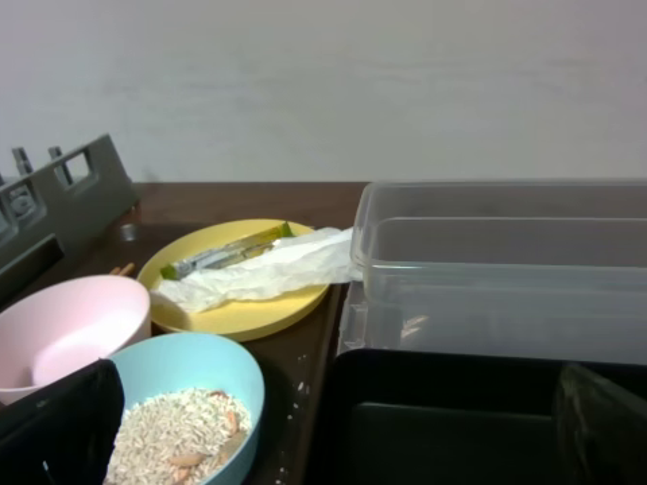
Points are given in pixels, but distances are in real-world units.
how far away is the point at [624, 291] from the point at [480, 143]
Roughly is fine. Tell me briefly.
Estimated: 330 millimetres.
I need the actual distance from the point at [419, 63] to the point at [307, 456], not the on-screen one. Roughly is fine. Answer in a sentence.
The distance is about 459 millimetres.
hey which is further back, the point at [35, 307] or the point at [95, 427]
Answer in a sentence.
The point at [35, 307] is the farther one.
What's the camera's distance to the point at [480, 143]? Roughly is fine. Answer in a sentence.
It's 562 millimetres away.
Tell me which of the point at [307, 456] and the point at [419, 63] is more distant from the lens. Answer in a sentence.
The point at [419, 63] sits farther back.
